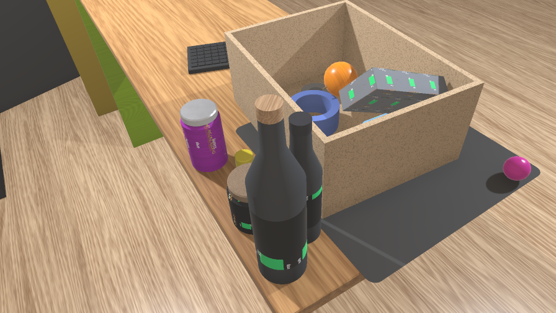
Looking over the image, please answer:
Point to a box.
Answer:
[389,90]

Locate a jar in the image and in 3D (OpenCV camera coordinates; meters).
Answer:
(203, 135), at (-0.130, -0.038, 0.708)

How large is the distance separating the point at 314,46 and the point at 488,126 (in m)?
1.583

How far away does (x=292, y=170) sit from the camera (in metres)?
0.467

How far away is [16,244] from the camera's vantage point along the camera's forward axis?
1.740m

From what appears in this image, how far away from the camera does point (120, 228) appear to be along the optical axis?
177.6cm

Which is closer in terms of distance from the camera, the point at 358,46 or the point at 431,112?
the point at 431,112

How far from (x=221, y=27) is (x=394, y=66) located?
61.6 centimetres

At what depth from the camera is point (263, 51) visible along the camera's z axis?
890mm

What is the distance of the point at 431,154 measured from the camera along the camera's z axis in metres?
0.713

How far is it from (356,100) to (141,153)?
1.710 meters

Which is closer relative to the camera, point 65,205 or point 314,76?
point 314,76

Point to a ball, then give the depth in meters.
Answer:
(517, 168), 0.692 meters

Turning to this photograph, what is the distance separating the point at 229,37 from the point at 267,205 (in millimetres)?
459

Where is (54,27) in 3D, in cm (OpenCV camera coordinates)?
(-138.6, -79.8, 249.5)

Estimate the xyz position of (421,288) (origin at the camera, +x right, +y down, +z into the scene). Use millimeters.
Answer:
(531, 489, 1493)

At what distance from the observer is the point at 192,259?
1.639 metres

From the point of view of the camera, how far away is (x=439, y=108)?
2.097ft

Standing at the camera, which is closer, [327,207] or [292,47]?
[327,207]

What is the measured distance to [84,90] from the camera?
2.617 meters

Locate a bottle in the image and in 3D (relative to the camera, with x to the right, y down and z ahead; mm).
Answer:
(277, 198), at (-1, 49, 468)
